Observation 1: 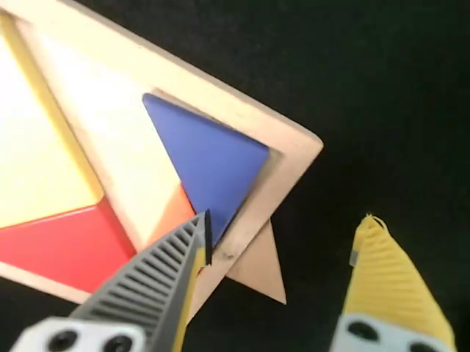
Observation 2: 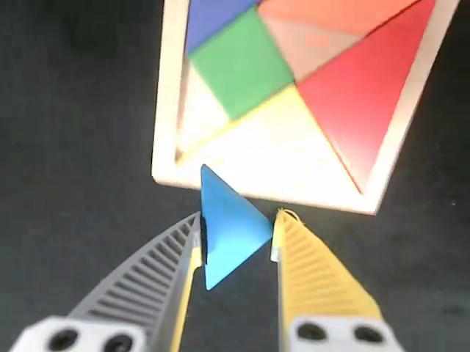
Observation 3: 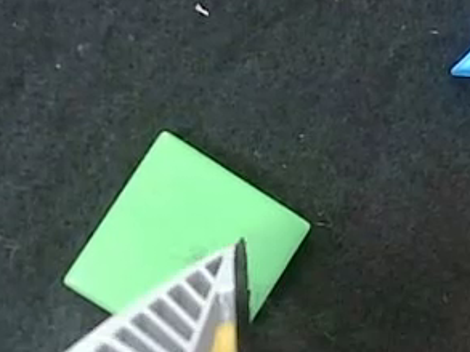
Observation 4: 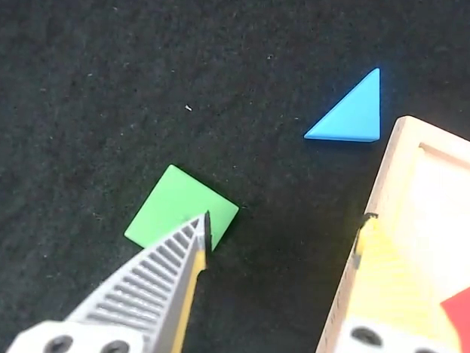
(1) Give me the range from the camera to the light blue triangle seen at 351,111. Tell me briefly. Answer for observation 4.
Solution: Roughly 16.1 cm from the viewpoint.
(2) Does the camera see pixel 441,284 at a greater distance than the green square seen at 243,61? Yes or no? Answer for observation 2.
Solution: yes
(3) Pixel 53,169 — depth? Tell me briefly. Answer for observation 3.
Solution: The camera is 15.2 cm from pixel 53,169.
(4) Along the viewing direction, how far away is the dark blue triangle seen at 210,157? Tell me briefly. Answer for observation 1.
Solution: Close to 12.3 cm.
